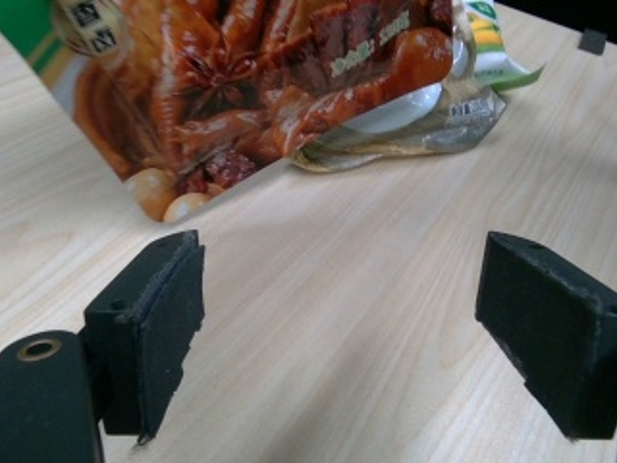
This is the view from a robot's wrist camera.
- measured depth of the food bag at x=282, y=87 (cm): 19.0
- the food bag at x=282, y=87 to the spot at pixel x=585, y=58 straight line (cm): 32.7
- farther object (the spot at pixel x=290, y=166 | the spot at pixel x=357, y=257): spot at pixel x=290, y=166
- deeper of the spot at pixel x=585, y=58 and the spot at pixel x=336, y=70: spot at pixel x=585, y=58
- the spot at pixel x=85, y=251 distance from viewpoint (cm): 18.7
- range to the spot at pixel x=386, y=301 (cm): 18.6
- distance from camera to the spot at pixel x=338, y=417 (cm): 15.2
